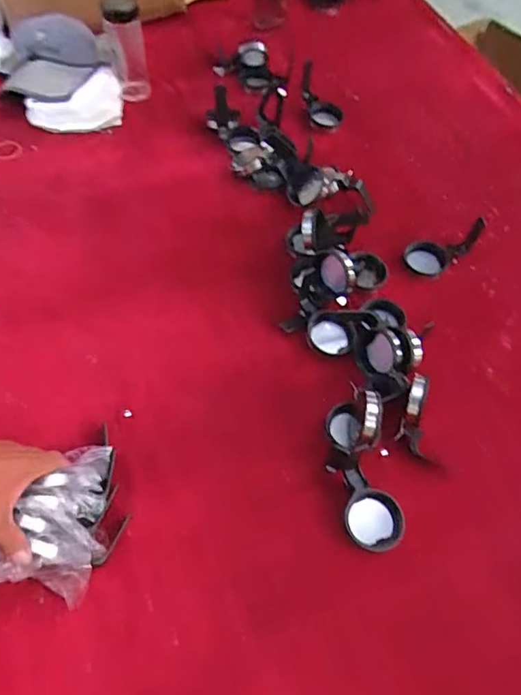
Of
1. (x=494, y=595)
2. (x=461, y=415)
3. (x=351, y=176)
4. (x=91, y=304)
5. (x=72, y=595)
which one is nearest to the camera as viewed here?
(x=72, y=595)

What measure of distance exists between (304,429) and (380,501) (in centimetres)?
13.2

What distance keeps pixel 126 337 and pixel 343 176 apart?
1.499 ft

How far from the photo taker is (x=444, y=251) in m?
0.845

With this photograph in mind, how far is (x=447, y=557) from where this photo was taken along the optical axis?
618mm

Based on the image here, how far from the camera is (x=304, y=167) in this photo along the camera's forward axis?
89.4 centimetres

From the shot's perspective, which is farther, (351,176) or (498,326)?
(351,176)

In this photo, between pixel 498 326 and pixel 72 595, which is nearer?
pixel 72 595

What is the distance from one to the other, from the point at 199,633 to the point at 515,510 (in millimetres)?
425

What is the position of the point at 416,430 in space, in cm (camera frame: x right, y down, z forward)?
(20.5, 10.9, 64.9)

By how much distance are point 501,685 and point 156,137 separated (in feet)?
3.317

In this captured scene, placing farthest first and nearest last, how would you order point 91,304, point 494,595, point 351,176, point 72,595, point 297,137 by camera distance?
point 297,137 → point 351,176 → point 91,304 → point 494,595 → point 72,595

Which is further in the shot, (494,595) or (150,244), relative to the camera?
(150,244)

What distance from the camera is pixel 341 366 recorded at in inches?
28.63

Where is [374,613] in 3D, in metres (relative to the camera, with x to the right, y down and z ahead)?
(0.135, 0.314, 0.575)

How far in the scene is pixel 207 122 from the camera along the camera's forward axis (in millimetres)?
998

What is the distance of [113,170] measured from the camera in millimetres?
940

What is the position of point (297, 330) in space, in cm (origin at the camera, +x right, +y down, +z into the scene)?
(5.6, -2.5, 76.1)

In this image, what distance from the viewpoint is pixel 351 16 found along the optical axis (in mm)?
1221

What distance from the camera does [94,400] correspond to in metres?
0.685

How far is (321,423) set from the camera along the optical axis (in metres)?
0.676

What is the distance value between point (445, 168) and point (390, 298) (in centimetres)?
41.9

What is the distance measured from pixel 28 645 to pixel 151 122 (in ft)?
2.963
